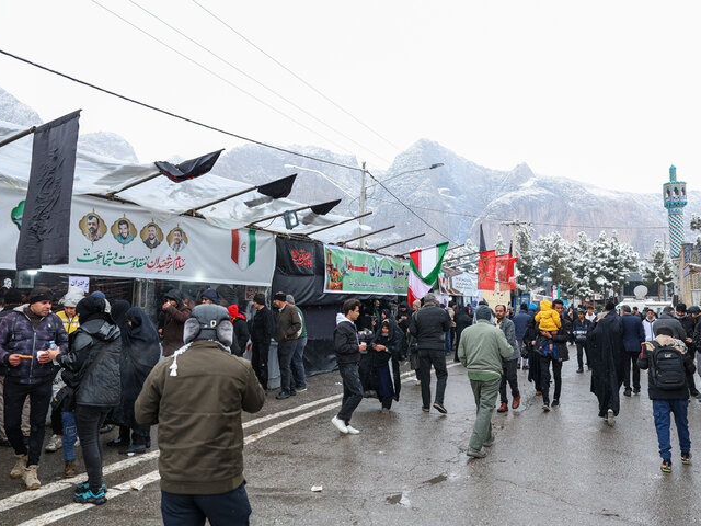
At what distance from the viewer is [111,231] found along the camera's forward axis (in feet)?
25.6

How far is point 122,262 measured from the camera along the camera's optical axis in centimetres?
797

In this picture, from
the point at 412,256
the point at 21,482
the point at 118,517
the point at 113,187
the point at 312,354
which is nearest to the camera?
the point at 118,517

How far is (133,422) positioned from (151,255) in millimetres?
3423

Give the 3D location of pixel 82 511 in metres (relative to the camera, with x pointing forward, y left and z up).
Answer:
(4.16, 2.26, -2.09)

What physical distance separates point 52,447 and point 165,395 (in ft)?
13.8

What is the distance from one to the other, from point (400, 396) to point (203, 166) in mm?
5625

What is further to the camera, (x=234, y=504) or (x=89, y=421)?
(x=89, y=421)

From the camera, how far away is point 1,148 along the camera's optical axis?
20.5 ft

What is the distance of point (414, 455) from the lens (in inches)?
231

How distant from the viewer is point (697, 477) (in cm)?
522

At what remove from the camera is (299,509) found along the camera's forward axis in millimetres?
4310

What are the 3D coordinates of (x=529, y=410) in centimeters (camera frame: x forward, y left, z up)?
(845, -303, -249)

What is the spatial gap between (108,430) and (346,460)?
11.7 feet

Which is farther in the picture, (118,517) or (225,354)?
(118,517)

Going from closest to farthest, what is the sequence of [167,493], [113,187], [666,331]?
1. [167,493]
2. [666,331]
3. [113,187]

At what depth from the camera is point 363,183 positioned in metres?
18.1

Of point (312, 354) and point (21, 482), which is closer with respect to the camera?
point (21, 482)

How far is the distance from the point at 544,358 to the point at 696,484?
4.18 metres

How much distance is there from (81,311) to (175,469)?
2736 mm

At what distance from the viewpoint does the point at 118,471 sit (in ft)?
16.9

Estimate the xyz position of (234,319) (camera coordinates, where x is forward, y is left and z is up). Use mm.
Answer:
(8976, 2098, -1024)

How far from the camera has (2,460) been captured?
5.49 metres
